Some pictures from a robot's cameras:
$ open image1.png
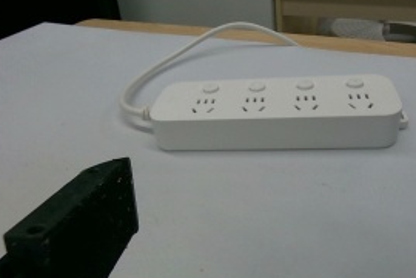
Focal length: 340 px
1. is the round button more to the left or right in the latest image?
Right
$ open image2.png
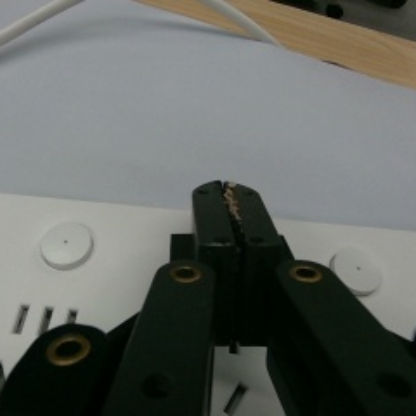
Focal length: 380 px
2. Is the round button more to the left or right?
Left
